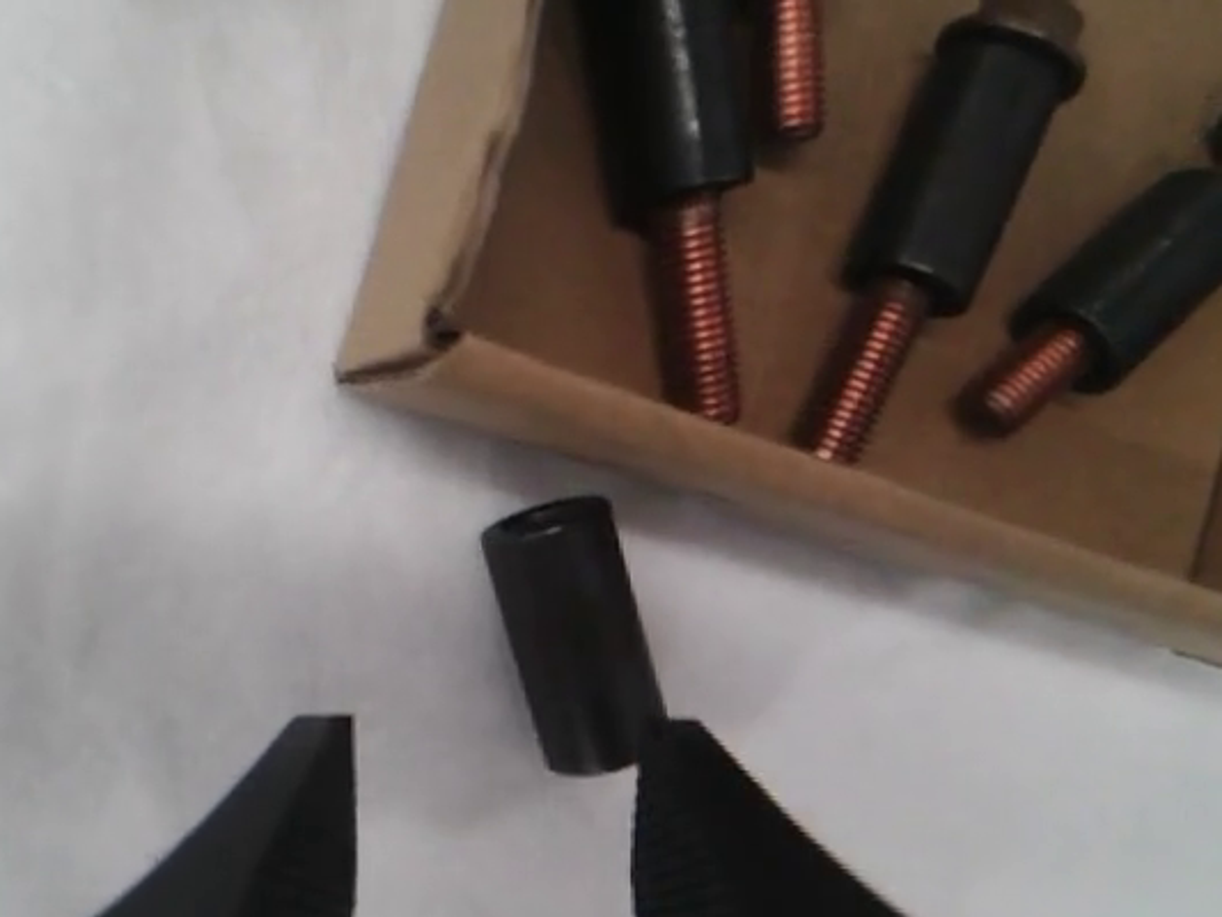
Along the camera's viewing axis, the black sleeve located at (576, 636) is 14.5 centimetres out.
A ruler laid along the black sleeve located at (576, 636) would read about 3.6 centimetres.
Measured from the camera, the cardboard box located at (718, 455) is 11.0 centimetres away.
